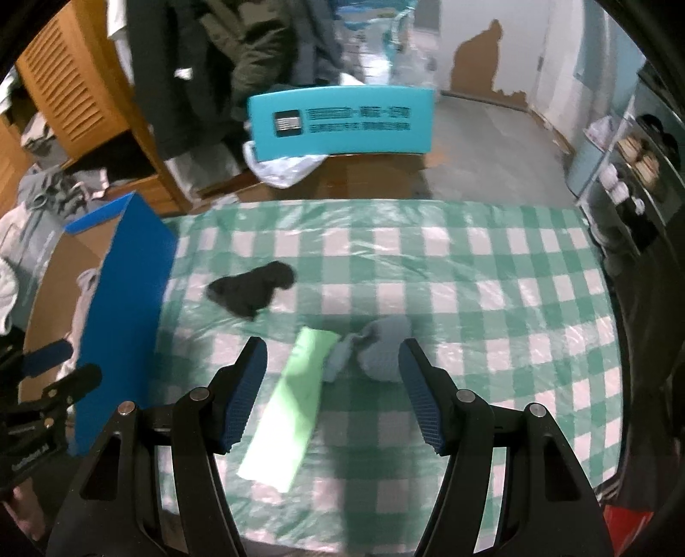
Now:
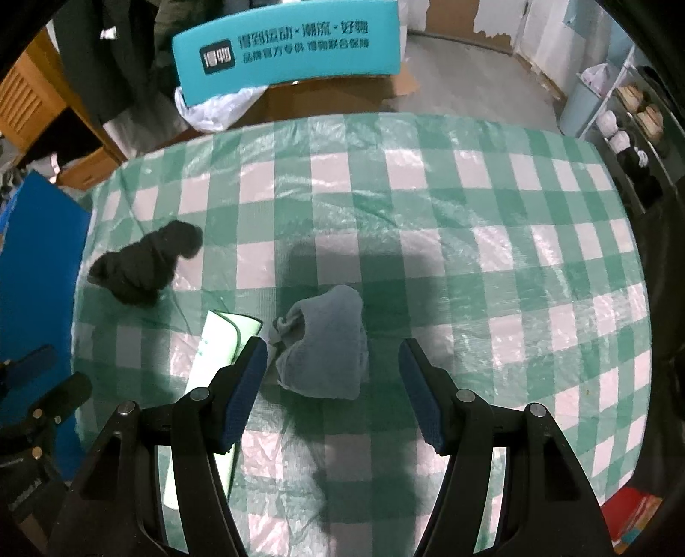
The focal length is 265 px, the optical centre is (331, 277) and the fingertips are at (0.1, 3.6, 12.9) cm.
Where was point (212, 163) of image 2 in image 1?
[302, 222]
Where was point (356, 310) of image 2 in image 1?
[406, 328]
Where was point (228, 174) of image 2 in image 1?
[315, 233]
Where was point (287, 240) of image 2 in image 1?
[358, 284]
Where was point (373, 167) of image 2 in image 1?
[415, 239]
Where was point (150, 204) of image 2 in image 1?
[248, 244]
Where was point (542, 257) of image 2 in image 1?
[525, 301]
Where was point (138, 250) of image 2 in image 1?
[250, 278]
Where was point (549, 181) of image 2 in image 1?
[535, 246]
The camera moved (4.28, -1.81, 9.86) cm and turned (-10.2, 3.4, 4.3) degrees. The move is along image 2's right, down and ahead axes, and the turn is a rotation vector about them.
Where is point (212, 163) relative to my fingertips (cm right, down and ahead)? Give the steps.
In image 1: (302, 222)
Lens distortion: too large to triangulate
Depth ≈ 19.9 cm
Right of the camera ≈ -10.4 cm
Down from the camera ≈ -10.0 cm
From the fingertips = (right, down, depth) - fingertips = (-10.4, -10.0, 19.9) - (0.1, 3.6, 12.9) = (-10.5, -13.6, 7.0) cm
Would the fingertips close on that exact spot? no
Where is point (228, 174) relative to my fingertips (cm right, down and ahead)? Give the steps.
In image 1: (315, 233)
Lens distortion: too large to triangulate
Depth ≈ 19.8 cm
Right of the camera ≈ -8.6 cm
Down from the camera ≈ -8.6 cm
From the fingertips = (right, down, depth) - fingertips = (-8.6, -8.6, 19.8) - (0.1, 3.6, 12.9) = (-8.7, -12.2, 6.9) cm
Would the fingertips close on that exact spot? no
